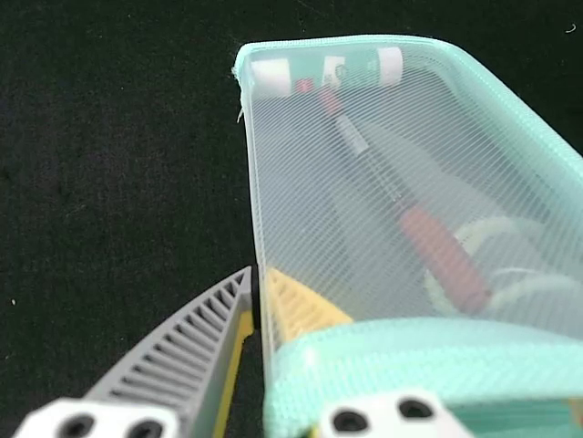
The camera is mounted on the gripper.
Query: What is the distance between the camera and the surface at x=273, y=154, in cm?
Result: approximately 23 cm
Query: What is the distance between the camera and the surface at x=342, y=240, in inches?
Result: approximately 8 in
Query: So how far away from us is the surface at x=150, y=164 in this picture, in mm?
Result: approximately 224 mm
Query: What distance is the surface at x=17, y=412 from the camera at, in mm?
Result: approximately 212 mm
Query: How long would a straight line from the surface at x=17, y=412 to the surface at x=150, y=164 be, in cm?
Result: approximately 14 cm
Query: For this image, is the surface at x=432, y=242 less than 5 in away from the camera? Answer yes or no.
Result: no
